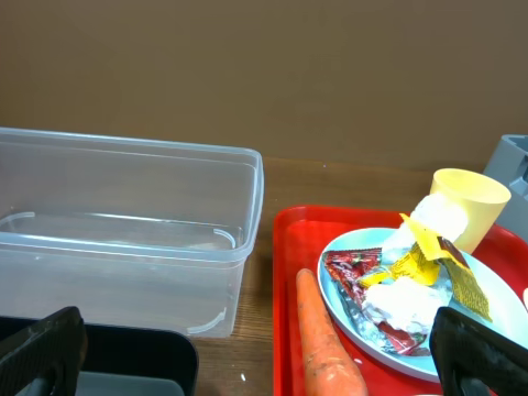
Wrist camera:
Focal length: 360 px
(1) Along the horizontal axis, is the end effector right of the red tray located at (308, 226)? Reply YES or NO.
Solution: NO
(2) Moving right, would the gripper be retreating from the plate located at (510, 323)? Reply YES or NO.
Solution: NO
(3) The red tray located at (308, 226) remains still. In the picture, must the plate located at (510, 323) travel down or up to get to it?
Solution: up
